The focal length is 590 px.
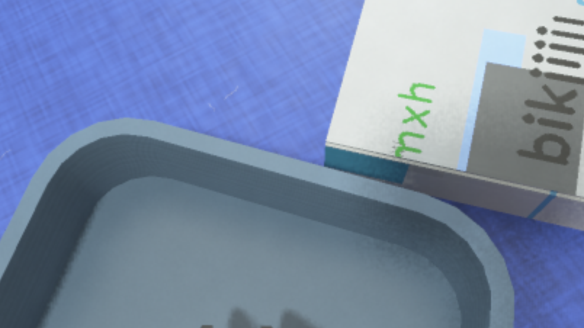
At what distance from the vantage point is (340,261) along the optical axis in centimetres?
18.5

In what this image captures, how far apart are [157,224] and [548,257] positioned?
0.401 ft

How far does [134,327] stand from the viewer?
178 mm

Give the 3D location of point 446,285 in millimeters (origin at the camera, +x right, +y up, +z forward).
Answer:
(46, -36, 181)

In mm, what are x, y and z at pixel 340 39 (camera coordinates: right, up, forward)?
(17, 45, 222)

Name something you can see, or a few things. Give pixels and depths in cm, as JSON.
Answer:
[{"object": "book", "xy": [533, 79], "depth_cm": 18.8}, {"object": "tray", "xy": [234, 260], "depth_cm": 18.6}]

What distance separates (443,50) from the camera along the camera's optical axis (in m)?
0.194

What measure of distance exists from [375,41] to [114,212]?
102 millimetres

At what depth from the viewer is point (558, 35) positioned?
19.4 cm

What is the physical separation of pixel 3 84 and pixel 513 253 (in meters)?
0.190

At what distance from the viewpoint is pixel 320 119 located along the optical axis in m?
0.209

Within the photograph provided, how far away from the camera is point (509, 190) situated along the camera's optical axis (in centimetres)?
17.8

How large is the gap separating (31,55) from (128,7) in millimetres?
42

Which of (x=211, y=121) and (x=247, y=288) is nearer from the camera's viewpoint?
(x=247, y=288)

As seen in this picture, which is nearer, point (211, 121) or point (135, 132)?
point (135, 132)

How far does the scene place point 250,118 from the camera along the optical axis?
0.689 feet

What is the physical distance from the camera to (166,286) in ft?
0.599
